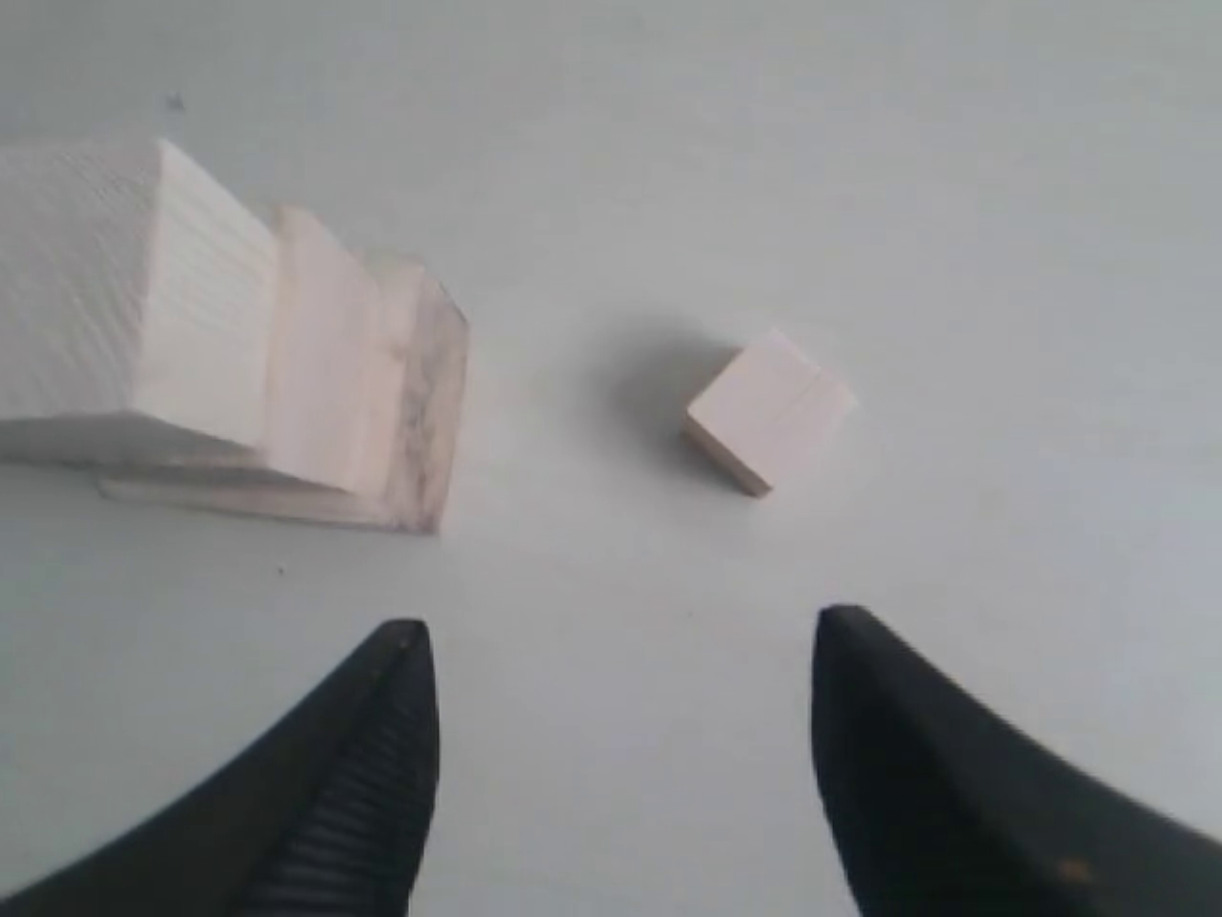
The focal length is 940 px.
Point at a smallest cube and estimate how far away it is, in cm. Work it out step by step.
Pixel: (774, 405)
Endpoints: (720, 463), (815, 363)
Size in pixels = sqrt((815 - 720)**2 + (463 - 363)**2) = 138 px
Physical size ~ 4.4 cm
Distance from the camera = focal length * physical size / size in pixels = 940 * 4.4 / 138 = 30.0 cm
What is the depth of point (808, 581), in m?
0.327
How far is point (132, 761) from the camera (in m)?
0.323
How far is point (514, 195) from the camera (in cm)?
35.6
